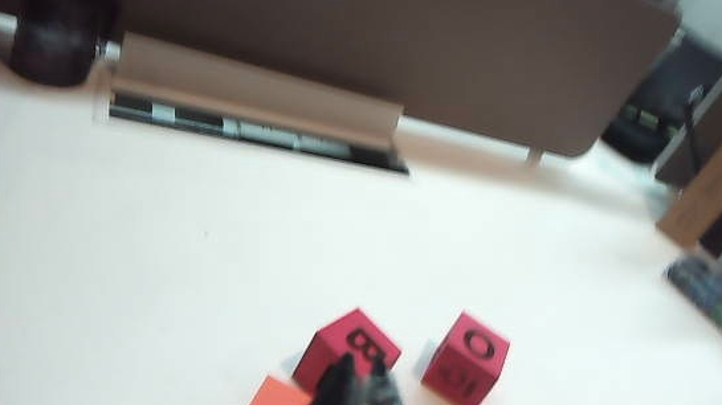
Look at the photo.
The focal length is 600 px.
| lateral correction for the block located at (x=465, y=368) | Right |
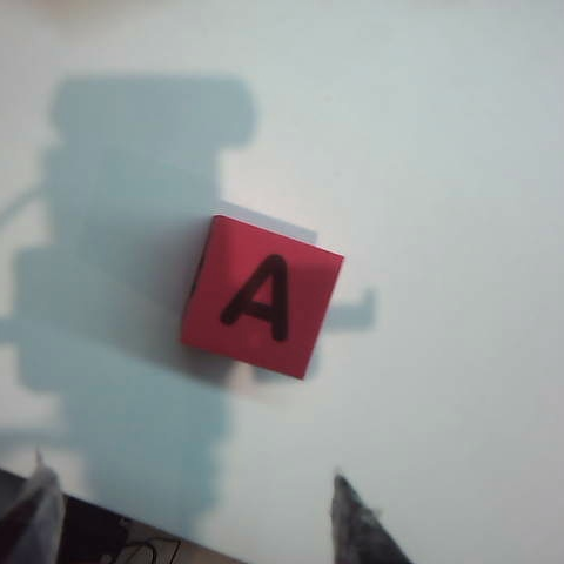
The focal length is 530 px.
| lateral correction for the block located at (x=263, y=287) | Right |
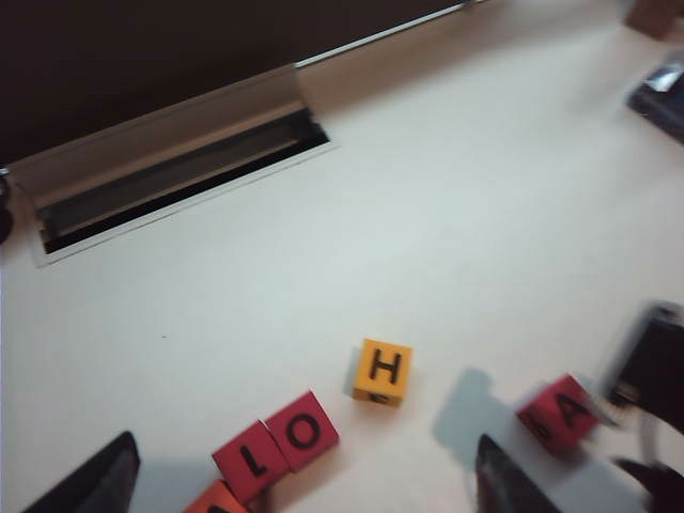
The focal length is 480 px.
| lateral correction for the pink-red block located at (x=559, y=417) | Right |
